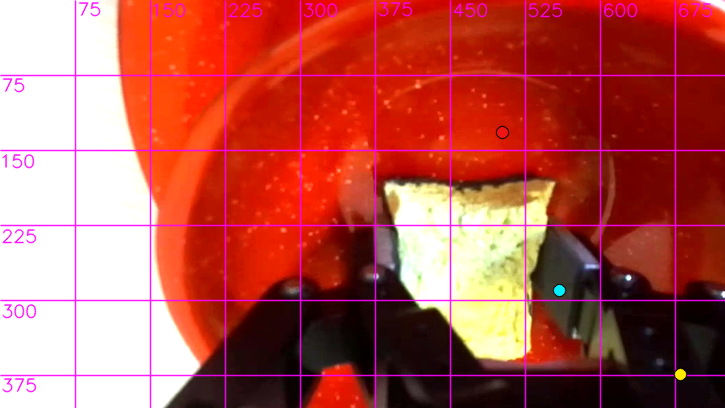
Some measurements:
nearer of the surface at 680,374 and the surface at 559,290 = surface at 680,374
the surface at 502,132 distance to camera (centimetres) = 15.9
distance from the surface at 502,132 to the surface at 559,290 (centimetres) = 5.1
